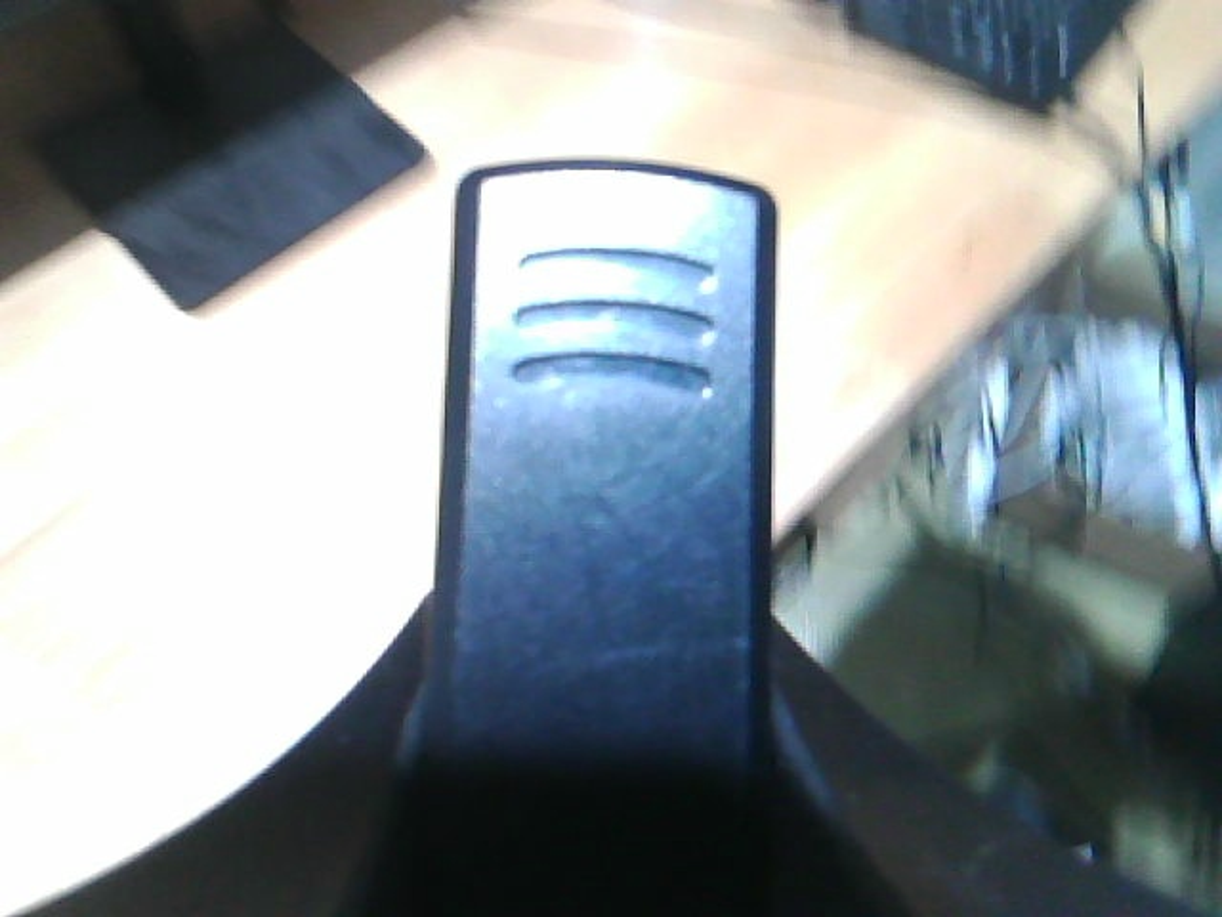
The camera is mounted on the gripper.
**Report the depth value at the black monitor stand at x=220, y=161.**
0.55 meters

